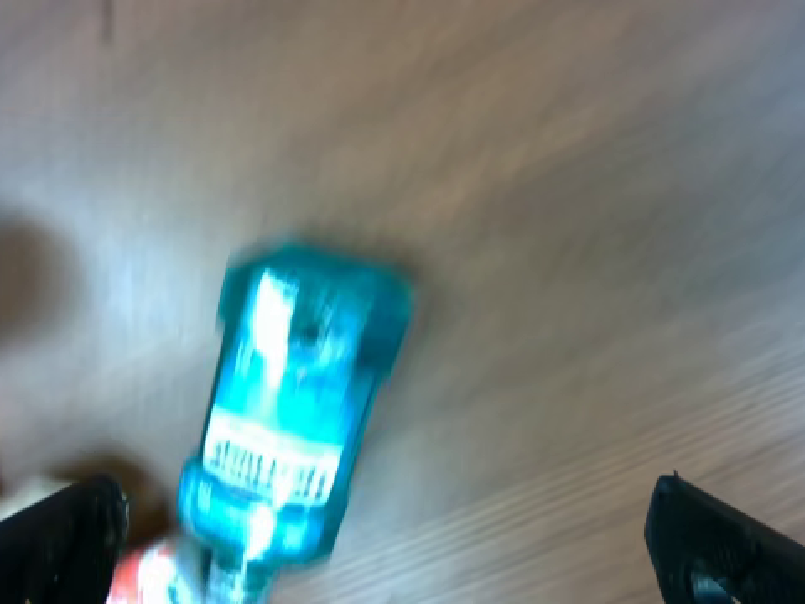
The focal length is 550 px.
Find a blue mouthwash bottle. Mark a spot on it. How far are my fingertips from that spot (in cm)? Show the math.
Where the fingertips would meet: pixel (384, 500), depth ≈ 9.5 cm
Blue mouthwash bottle: pixel (314, 304), depth ≈ 20.1 cm
Ahead = object depth - fingertip depth = 20.1 - 9.5 = 10.6 cm
Right of the fingertips ≈ -2.6 cm
Down from the fingertips ≈ -3.3 cm
Straight-line distance = √(ahead² + right² + down²) = √(10.6² + (-2.6)² + (-3.3)²) = 11.4 cm
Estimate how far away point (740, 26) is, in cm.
20.3
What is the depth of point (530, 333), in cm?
23.8
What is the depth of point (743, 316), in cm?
22.7
